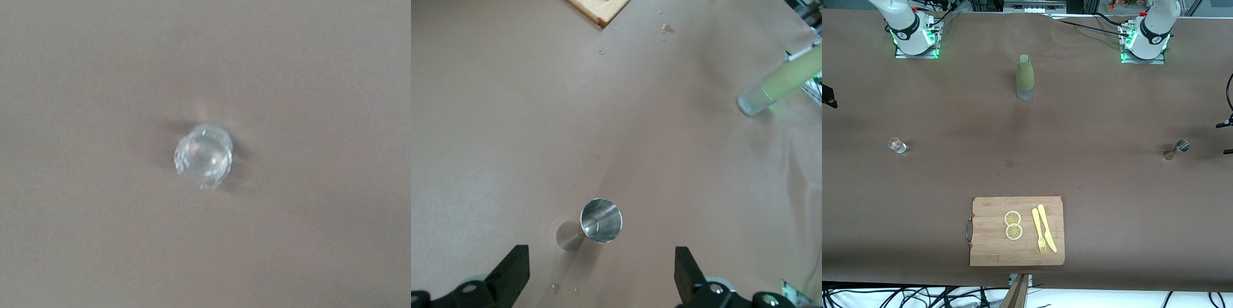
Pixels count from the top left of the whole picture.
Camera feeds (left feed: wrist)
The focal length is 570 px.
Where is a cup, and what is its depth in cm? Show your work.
Pixel: (203, 153)
Endpoints: (181, 140), (231, 168)
Size in the image = sqrt((231 - 181)**2 + (168 - 140)**2) = 57 px
True size ~ 5.1 cm
Distance from the camera = focal length * true size / size in the image = 570 * 5.1 / 57 = 51.0 cm
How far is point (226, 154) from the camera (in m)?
0.507
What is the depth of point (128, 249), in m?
0.571
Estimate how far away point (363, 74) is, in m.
0.511
